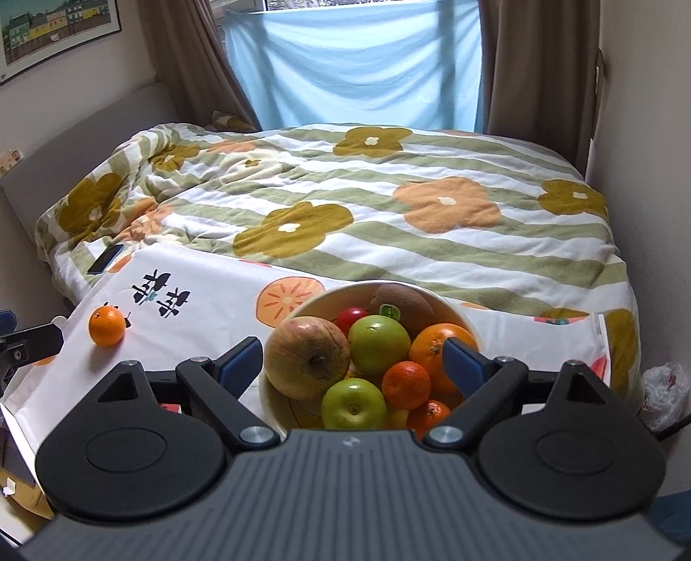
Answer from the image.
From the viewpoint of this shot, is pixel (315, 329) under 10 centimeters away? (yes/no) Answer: no
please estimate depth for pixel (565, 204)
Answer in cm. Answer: 73.4 centimeters
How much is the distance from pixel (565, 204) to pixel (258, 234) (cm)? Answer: 84.1 centimeters
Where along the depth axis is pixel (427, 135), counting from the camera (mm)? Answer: 1098 millimeters
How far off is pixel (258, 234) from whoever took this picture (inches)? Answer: 31.8 inches
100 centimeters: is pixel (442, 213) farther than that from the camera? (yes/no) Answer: no
